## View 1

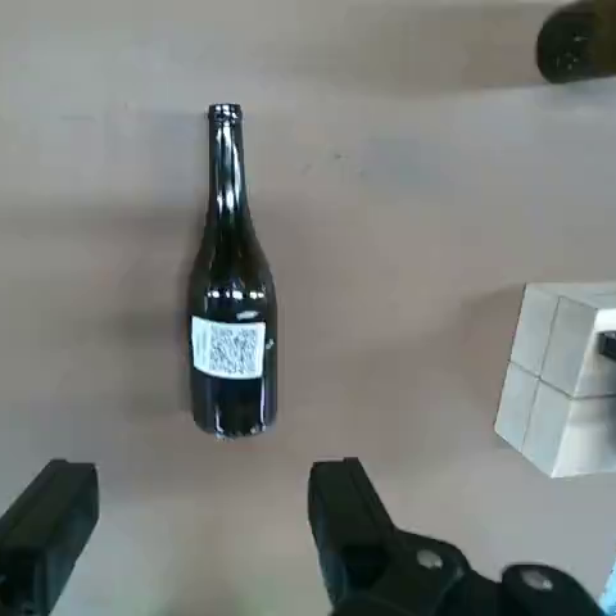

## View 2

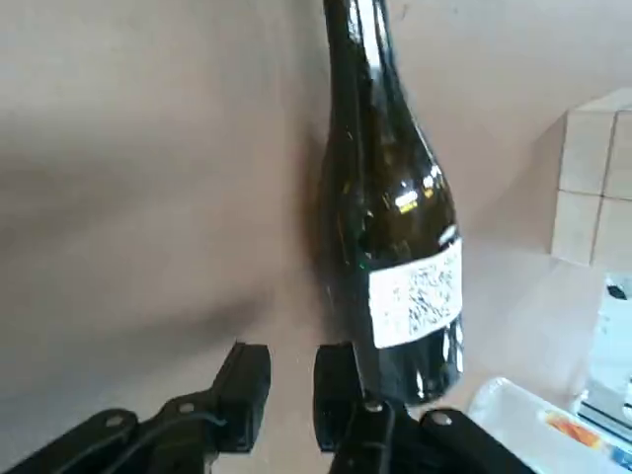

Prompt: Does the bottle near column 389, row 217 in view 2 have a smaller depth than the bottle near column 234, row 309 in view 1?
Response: yep

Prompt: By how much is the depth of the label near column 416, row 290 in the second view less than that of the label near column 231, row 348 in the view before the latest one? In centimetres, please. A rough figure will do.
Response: 22 centimeters

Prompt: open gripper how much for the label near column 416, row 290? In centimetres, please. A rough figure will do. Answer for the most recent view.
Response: 6 centimeters

